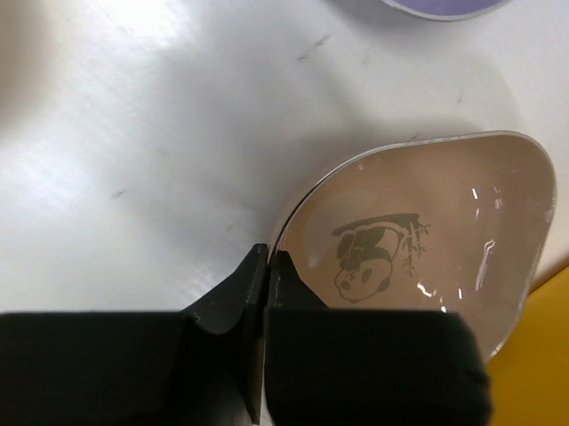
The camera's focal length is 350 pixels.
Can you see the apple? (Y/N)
N
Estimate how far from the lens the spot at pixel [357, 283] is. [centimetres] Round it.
around 19cm
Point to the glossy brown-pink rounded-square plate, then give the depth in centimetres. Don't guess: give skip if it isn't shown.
[418, 240], 19cm
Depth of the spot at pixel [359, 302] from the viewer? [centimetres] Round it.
around 19cm
